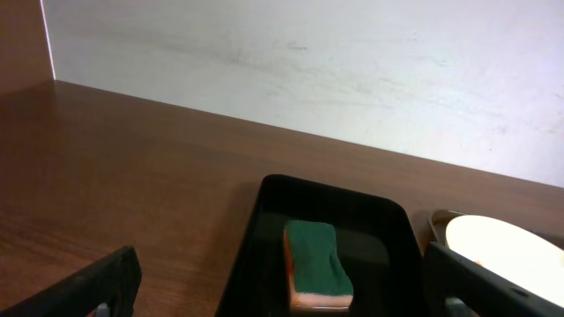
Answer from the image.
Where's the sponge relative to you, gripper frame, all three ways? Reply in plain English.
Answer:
1 inch right, 6 inches down and 4 inches forward, gripper frame.
